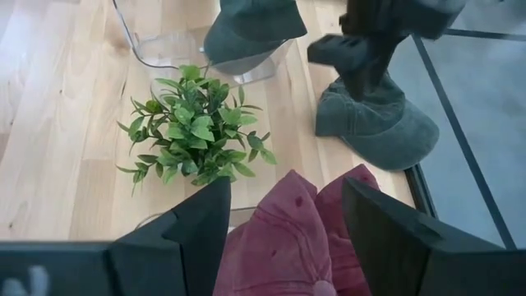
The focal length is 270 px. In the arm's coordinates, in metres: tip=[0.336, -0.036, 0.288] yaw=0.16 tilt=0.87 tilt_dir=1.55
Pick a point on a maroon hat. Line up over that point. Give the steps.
Maroon hat: pixel (283, 247)
Spot straight below the gripper: (233, 253)
Error right in the picture ≈ 0.041 m
Error up in the picture ≈ 0.002 m
Picture right, in the arm's axes = (cos(yaw), sin(yaw)) = (cos(0.16), sin(0.16)) = (0.987, 0.159)
Picture up, in the arm's axes = (-sin(yaw), cos(yaw)) = (-0.159, 0.987)
Move = error right × picture right + error up × picture up = 0.041 × (0.987, 0.159) + 0.002 × (-0.159, 0.987) = (0.040, 0.008) m
New position = tip + move = (0.336, -0.036) + (0.040, 0.008) = (0.376, -0.028) m
Distance to move = √(0.040² + 0.008²) = 0.041 m
Lined up to begin with (within 0.02 m)? 0.041 ≥ 0.02, so no
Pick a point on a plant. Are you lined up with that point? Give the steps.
Plant: pixel (186, 118)
Spot straight below the gripper: (233, 253)
Error right in the picture ≈ -0.060 m
Error up in the picture ≈ 0.118 m
Picture right, in the arm's axes = (cos(yaw), sin(yaw)) = (cos(0.16), sin(0.16)) = (0.987, 0.159)
Picture up, in the arm's axes = (-sin(yaw), cos(yaw)) = (-0.159, 0.987)
Move = error right × picture right + error up × picture up = -0.060 × (0.987, 0.159) + 0.118 × (-0.159, 0.987) = (-0.078, 0.107) m
New position = tip + move = (0.336, -0.036) + (-0.078, 0.107) = (0.258, 0.071) m
Distance to move = √((-0.078)² + 0.107²) = 0.132 m
Lined up (within 0.02 m)? 0.132 ≥ 0.02, so no
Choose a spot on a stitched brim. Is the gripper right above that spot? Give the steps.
Stitched brim: pixel (393, 149)
Spot straight below the gripper: (233, 253)
Error right in the picture ≈ 0.271 m
Error up in the picture ≈ 0.182 m
Picture right, in the arm's axes = (cos(yaw), sin(yaw)) = (cos(0.16), sin(0.16)) = (0.987, 0.159)
Picture up, in the arm's axes = (-sin(yaw), cos(yaw)) = (-0.159, 0.987)
Move = error right × picture right + error up × picture up = 0.271 × (0.987, 0.159) + 0.182 × (-0.159, 0.987) = (0.239, 0.223) m
New position = tip + move = (0.336, -0.036) + (0.239, 0.223) = (0.575, 0.187) m
Distance to move = √(0.239² + 0.223²) = 0.327 m
Lined up (within 0.02 m)? 0.327 ≥ 0.02, so no
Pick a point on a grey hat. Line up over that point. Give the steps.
Grey hat: pixel (380, 124)
Spot straight below the gripper: (233, 253)
Error right in the picture ≈ 0.240 m
Error up in the picture ≈ 0.212 m
Picture right, in the arm's axes = (cos(yaw), sin(yaw)) = (cos(0.16), sin(0.16)) = (0.987, 0.159)
Picture up, in the arm's axes = (-sin(yaw), cos(yaw)) = (-0.159, 0.987)
Move = error right × picture right + error up × picture up = 0.240 × (0.987, 0.159) + 0.212 × (-0.159, 0.987) = (0.203, 0.247) m
New position = tip + move = (0.336, -0.036) + (0.203, 0.247) = (0.539, 0.211) m
Distance to move = √(0.203² + 0.247²) = 0.320 m
Lined up to begin with (within 0.02 m)? 0.320 ≥ 0.02, so no
